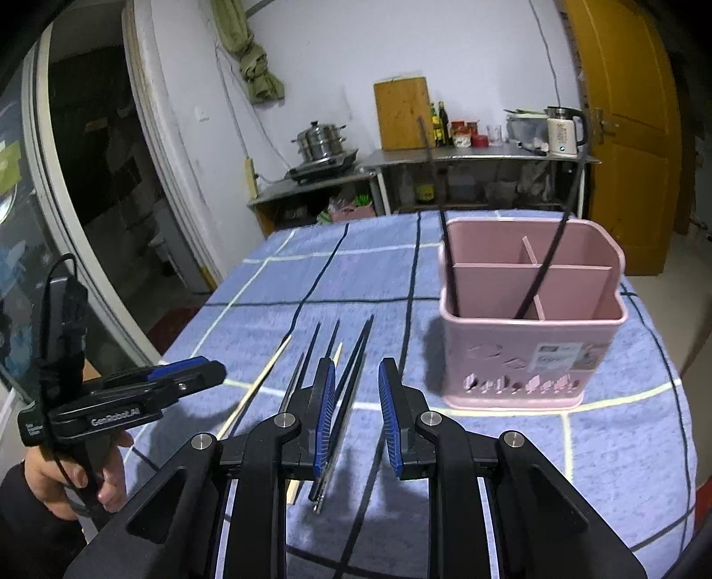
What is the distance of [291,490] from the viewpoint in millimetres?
191

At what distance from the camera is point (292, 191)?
1298mm

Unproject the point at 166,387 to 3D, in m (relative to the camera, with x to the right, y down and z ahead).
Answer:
(-0.119, 0.056, 0.139)

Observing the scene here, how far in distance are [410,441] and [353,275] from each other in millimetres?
386

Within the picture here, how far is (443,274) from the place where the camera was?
189 mm

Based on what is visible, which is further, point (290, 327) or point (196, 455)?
point (290, 327)

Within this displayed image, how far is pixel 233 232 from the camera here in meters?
1.327

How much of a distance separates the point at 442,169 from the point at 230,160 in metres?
1.163

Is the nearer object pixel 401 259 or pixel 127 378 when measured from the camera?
pixel 127 378

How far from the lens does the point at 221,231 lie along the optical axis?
1.251 metres

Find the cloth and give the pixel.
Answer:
[579, 468]

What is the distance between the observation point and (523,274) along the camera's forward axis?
176mm

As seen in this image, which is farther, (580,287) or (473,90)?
(473,90)

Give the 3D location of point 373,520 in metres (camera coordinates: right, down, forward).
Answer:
(0.015, 0.172, 0.162)

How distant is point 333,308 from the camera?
0.389 metres

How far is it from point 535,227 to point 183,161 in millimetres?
1395

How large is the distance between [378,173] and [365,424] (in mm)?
1162

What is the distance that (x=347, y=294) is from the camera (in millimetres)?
407
